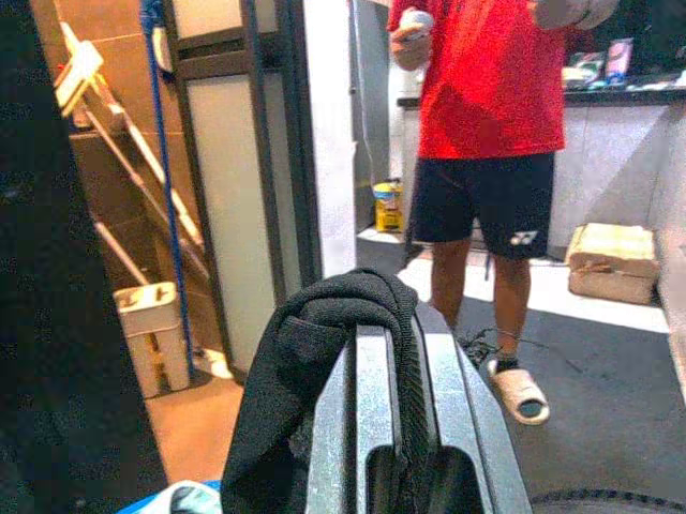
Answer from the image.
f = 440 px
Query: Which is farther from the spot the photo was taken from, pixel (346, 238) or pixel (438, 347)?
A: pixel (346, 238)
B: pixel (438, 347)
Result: A
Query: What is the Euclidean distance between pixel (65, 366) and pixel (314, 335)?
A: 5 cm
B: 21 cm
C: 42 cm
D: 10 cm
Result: C
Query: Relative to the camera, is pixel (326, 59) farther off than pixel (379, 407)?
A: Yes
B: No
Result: A
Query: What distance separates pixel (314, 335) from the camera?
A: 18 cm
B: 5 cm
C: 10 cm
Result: C
